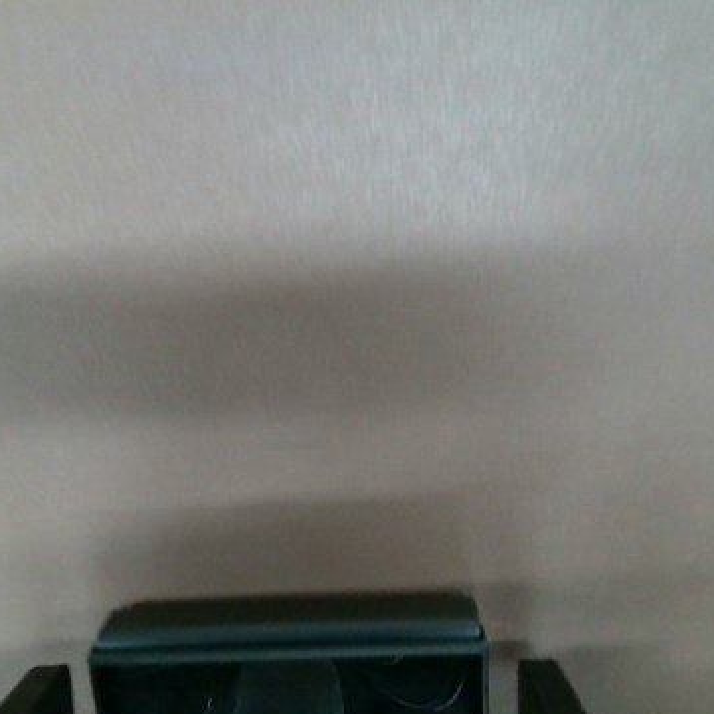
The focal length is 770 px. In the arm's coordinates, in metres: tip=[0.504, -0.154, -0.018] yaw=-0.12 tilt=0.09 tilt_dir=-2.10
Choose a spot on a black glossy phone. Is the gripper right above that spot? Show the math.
Black glossy phone: pixel (362, 713)
Spot straight below the gripper: (296, 677)
Gap right in the picture ~ 0.015 m
Gap up in the picture ~ 0.005 m (measured parallel to the ground, though from here the point appears below the landing spot)
Picture right, in the arm's axes = (cos(yaw), sin(yaw)) = (cos(-0.12), sin(-0.12)) = (0.993, -0.120)
Picture up, in the arm's axes = (-sin(yaw), cos(yaw)) = (0.120, 0.993)
Move = gap right * picture right + gap up * picture up = 0.015 * (0.993, -0.120) + 0.005 * (0.120, 0.993) = (0.015, 0.003) m
Target = tip + move = (0.504, -0.154) + (0.015, 0.003) = (0.519, -0.151) m
Distance to move = sqrt(0.015**2 + 0.003**2) = 0.015 m
Lined up (within 0.02 m)? 0.015 < 0.02, so yes
